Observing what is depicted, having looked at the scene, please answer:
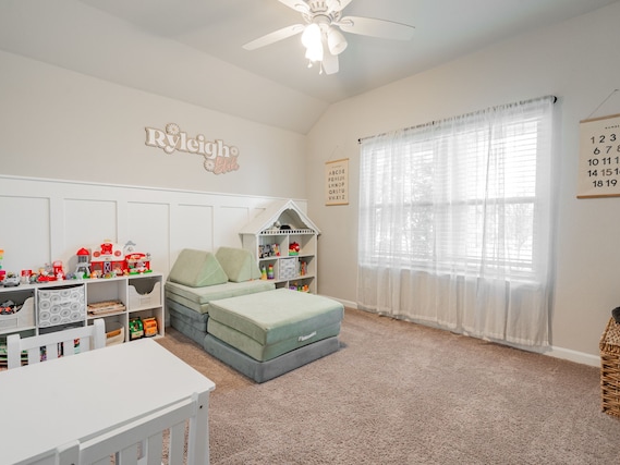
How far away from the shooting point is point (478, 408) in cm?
189

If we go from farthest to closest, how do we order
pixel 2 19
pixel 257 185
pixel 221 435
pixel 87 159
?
pixel 257 185 → pixel 87 159 → pixel 2 19 → pixel 221 435

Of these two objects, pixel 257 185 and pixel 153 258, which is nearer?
pixel 153 258

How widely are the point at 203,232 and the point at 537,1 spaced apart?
3.77 metres

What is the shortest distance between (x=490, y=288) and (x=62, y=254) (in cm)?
395

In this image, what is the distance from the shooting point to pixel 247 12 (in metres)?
2.51

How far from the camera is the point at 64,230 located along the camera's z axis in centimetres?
288

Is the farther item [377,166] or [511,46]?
[377,166]

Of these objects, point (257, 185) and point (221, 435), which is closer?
point (221, 435)

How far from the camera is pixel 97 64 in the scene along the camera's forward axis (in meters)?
2.89

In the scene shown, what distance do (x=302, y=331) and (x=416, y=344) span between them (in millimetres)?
1206

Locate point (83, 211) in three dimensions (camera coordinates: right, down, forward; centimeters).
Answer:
(-212, -19, 297)

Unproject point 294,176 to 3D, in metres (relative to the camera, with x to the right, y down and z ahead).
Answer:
(-0.22, -0.84, 4.67)

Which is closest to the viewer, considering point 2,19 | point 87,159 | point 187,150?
point 2,19

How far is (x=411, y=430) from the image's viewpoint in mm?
1699

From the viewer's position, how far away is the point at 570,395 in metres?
2.00

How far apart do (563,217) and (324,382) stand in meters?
2.37

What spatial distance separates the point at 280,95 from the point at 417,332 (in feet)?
10.7

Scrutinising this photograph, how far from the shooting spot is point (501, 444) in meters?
1.58

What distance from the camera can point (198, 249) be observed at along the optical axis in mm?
3623

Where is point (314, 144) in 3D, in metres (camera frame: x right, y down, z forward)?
(0.08, -1.33, 4.67)

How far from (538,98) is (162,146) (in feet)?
12.0

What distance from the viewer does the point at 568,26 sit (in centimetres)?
246
